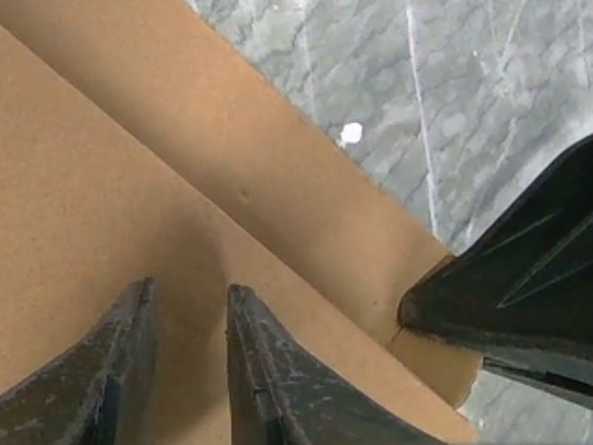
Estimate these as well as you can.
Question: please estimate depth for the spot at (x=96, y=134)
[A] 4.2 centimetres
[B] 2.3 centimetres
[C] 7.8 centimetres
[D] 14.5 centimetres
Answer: [D]

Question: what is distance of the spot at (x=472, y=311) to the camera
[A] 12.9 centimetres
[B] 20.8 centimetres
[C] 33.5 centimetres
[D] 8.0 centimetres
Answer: [B]

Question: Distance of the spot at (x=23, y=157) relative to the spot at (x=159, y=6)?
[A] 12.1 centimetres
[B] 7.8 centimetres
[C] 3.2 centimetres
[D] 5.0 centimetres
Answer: [B]

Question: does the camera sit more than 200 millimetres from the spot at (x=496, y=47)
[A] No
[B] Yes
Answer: [B]

